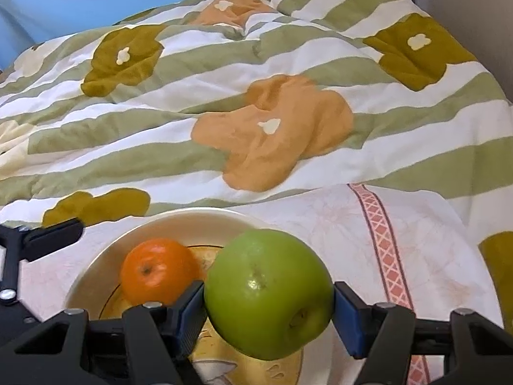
From the camera's viewpoint, the farther of the green apple and the striped flowered quilt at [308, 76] is the striped flowered quilt.
In reality, the green apple is 4.5 centimetres wide.
